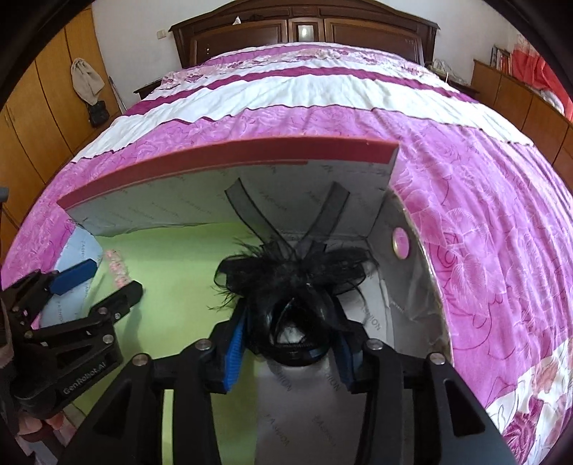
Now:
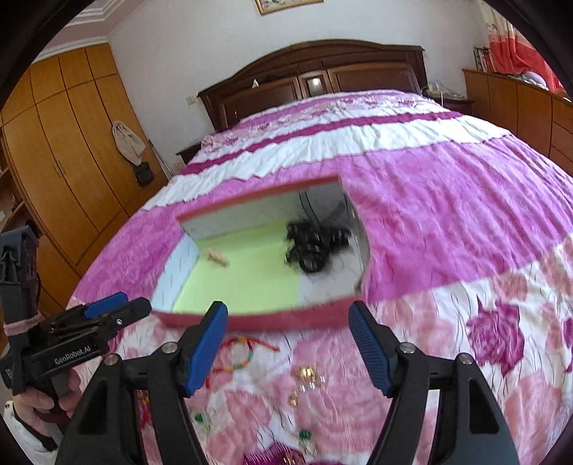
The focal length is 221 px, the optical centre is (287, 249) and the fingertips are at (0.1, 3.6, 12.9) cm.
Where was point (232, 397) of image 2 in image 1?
out of view
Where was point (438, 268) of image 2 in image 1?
[502, 372]
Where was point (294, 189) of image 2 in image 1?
[257, 157]
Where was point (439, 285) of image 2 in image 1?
[495, 398]
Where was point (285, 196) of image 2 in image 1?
[239, 172]
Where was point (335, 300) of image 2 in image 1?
out of view
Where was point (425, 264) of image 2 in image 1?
[491, 366]
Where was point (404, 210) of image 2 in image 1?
[460, 233]
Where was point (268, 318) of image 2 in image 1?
out of view
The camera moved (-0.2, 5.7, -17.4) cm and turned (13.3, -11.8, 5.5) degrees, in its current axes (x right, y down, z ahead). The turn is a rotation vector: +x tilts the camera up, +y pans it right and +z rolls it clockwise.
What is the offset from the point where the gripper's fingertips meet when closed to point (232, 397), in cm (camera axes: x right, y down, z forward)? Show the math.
In image 1: out of view, so can't triangulate
Depth: about 17.7 cm
Right of the camera: about -5.4 cm
Down from the camera: about 14.8 cm
From the fingertips = (right, down, depth) - fingertips = (-5.4, 14.8, 17.7) - (0.1, 3.6, 12.9) = (-5.5, 11.2, 4.8) cm
Would closing now pinch that exact spot? no
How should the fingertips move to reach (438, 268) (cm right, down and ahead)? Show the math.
In image 1: (502, 372)
Lens distortion: too large to triangulate
Depth: about 19.6 cm
Right of the camera: about 16.3 cm
Down from the camera: about 2.1 cm
From the fingertips = (right, down, depth) - fingertips = (16.3, 2.1, 19.6) - (0.1, 3.6, 12.9) = (16.2, -1.5, 6.7) cm
Would closing now pinch that exact spot? no
